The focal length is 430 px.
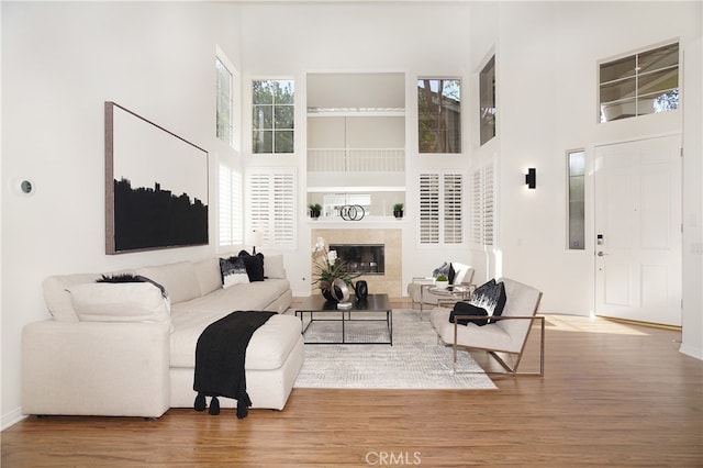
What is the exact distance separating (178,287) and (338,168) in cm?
572

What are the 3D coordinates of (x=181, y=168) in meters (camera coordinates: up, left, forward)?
(0.87, 2.27, 5.80)

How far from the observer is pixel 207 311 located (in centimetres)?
432

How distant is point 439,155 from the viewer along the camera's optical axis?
897 cm

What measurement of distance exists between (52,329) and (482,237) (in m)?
6.78

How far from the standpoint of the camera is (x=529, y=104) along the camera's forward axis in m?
7.02

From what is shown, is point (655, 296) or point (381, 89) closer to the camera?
point (655, 296)

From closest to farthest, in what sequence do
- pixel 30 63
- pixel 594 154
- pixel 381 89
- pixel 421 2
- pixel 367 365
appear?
pixel 30 63, pixel 367 365, pixel 594 154, pixel 421 2, pixel 381 89

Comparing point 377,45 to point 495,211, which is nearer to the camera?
point 495,211

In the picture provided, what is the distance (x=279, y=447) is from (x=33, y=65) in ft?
10.7

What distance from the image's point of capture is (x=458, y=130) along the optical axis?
30.0 ft

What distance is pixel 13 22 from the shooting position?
3.07 metres

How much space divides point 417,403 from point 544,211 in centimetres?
483

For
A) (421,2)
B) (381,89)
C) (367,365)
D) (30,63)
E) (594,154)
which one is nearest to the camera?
(30,63)

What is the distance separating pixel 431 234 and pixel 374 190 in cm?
153

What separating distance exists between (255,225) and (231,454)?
6710 millimetres

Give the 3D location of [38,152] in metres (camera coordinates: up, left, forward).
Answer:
(0.62, 2.35, 3.27)

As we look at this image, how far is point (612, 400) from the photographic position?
11.2 feet

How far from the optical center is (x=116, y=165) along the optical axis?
4.25 meters

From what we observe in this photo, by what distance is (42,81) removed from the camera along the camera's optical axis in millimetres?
3316

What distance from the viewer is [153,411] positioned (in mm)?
2963

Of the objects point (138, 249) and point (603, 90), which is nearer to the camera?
point (138, 249)

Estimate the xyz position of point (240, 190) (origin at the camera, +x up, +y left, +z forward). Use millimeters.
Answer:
(877, 2253, 8773)
